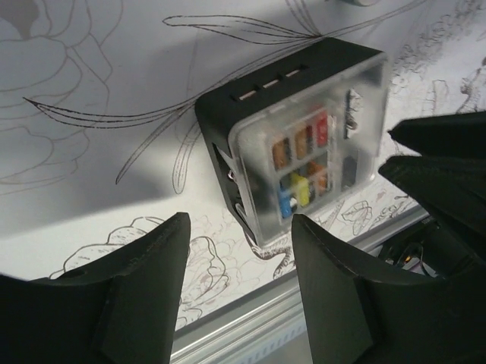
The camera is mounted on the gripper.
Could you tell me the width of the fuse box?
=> around 9.4 cm
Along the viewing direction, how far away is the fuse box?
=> around 13.0 cm
